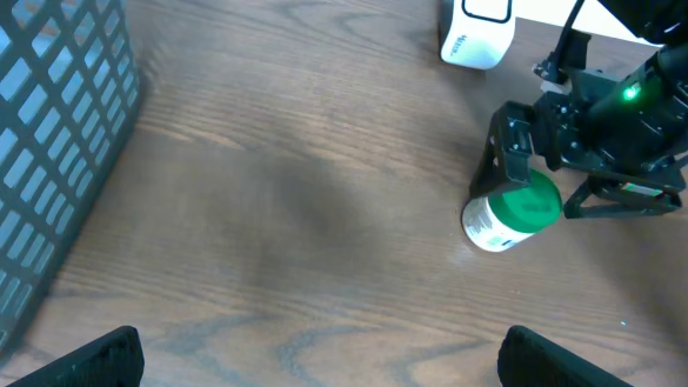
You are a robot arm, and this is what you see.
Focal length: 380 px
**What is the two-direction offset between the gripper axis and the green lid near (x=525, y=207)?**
192 mm right; 80 mm down

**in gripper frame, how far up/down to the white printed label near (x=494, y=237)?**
125 mm down

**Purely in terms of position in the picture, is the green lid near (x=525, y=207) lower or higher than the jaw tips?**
higher

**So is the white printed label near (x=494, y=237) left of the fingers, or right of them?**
right

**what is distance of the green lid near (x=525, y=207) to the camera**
353 mm

